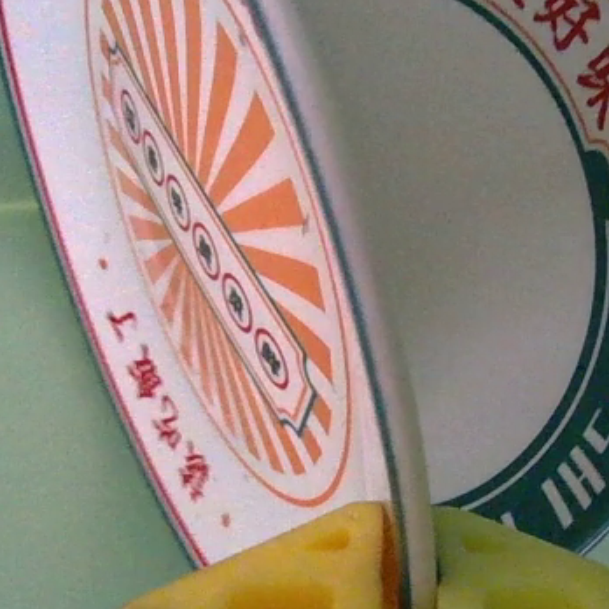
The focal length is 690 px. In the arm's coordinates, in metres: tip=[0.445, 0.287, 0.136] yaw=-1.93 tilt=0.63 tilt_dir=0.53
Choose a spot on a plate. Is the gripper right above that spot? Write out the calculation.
Plate: pixel (552, 182)
Going straight down, the gripper lands at: (562, 415)
Gap right in the picture ≈ -0.004 m
Gap up in the picture ≈ 0.052 m
Picture right, in the arm's axes = (cos(yaw), sin(yaw)) = (cos(-1.93), sin(-1.93)) = (-0.352, -0.936)
Picture up, in the arm's axes = (-sin(yaw), cos(yaw)) = (0.936, -0.352)
Move = gap right * picture right + gap up * picture up = -0.004 * (-0.352, -0.936) + 0.052 * (0.936, -0.352) = (0.050, -0.015) m
Target = tip + move = (0.445, 0.287) + (0.050, -0.015) = (0.495, 0.272) m
Distance to move = sqrt(0.050^2 + (-0.015)^2) = 0.052 m
Lined up (within 0.02 m)? 0.052 >= 0.02, so no
